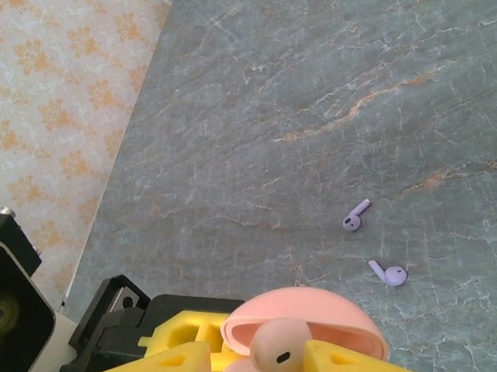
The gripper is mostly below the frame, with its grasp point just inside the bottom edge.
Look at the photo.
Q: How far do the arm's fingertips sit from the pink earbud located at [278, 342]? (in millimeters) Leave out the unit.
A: 8
